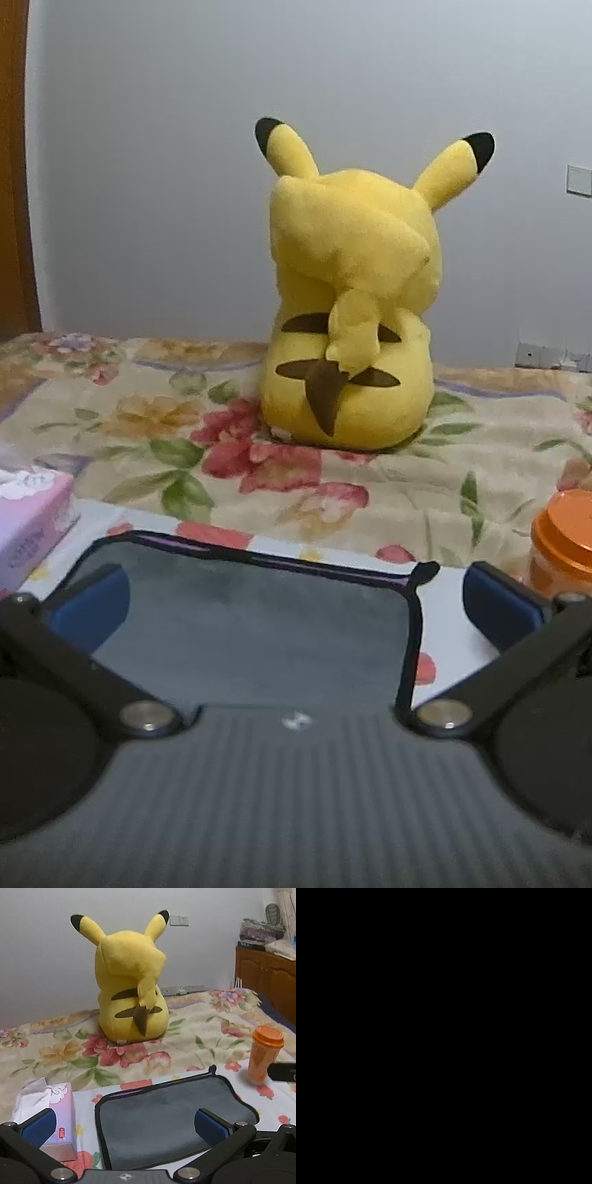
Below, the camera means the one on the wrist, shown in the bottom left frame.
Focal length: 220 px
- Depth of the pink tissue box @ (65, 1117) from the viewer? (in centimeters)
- roughly 32.1 cm
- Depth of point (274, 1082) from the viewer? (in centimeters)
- roughly 48.0 cm
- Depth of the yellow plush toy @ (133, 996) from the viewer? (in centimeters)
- roughly 64.3 cm
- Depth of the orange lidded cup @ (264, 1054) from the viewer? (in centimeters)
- roughly 43.1 cm
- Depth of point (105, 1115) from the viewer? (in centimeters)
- roughly 39.0 cm
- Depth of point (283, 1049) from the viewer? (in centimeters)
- roughly 66.1 cm
